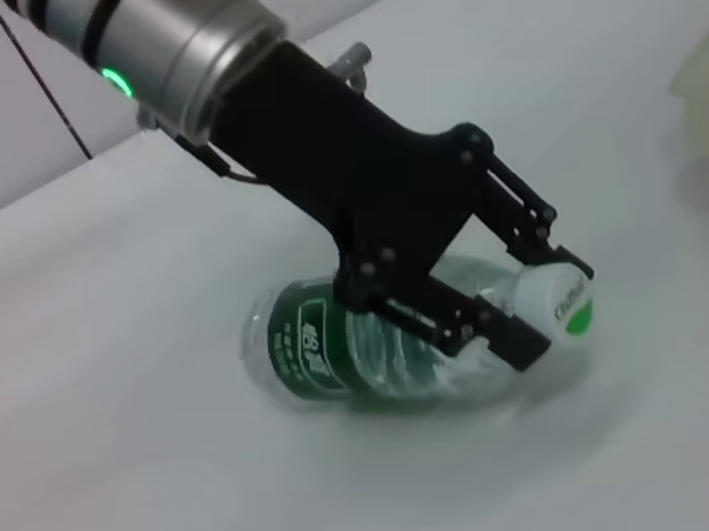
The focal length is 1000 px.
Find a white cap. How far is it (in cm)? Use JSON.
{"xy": [553, 293], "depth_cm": 38.6}
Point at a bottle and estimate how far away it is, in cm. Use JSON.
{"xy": [308, 348], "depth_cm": 42.5}
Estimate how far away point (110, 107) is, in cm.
89.9
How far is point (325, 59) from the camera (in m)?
0.900
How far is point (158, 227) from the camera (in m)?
0.729
